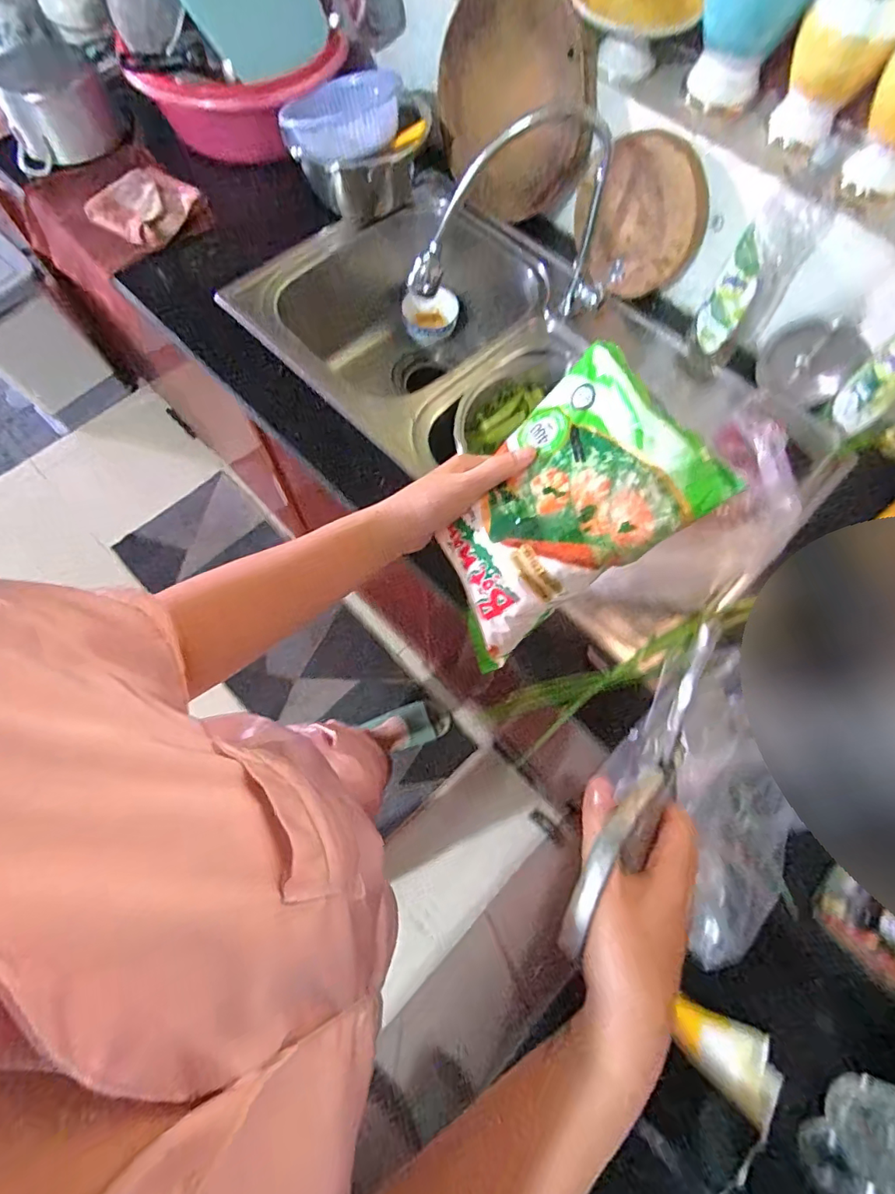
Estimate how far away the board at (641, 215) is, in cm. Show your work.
Edge pixels: (641, 130), (641, 299)
True size: about 25.3 cm
Apparent size = 299 - 130 = 169 px
Focal length: about 510 px
Distance = focal length * true size / apparent size = 510 * 25.3 / 169 = 76.3 cm
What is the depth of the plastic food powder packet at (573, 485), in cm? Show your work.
Edge pixels: (484, 660), (708, 449)
True size: about 23.2 cm
Apparent size = sqrt((708 - 484)^2 + (660 - 449)^2) = 308 px
Distance = focal length * true size / apparent size = 510 * 23.2 / 308 = 38.4 cm
